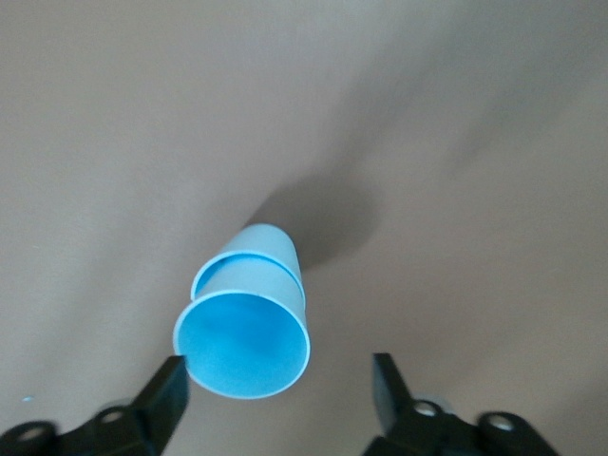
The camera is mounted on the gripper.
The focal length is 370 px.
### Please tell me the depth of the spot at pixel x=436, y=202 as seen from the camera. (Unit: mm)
290 mm

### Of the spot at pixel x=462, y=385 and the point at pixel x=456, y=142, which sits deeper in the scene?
the spot at pixel x=462, y=385

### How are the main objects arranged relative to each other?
One light blue cup is nested in another.

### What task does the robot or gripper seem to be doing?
Stacking cups

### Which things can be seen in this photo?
Two light blue cups, a plain greyish surface and two black gripper fingers are in view.

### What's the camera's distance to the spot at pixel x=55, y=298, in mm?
322 mm

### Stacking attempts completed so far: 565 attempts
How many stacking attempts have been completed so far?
565 attempts have been completed so far.

